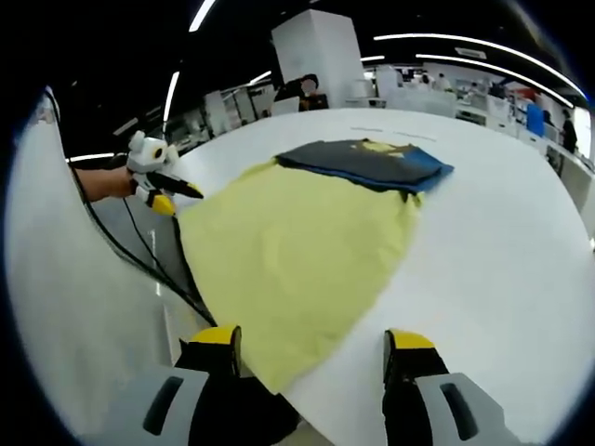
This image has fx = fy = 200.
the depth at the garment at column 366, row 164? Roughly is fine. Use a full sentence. The distance from the camera to the garment at column 366, row 164 is 12 in.
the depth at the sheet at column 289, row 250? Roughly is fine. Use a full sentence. The distance from the camera to the sheet at column 289, row 250 is 8 in.
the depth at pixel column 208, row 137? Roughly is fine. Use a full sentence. The distance from the camera to pixel column 208, row 137 is 175 in.
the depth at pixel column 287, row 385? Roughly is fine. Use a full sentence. The distance from the camera to pixel column 287, row 385 is 4 in.
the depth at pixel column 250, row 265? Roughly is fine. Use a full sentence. The distance from the camera to pixel column 250, row 265 is 7 in.
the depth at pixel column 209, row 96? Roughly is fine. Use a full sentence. The distance from the camera to pixel column 209, row 96 is 154 in.
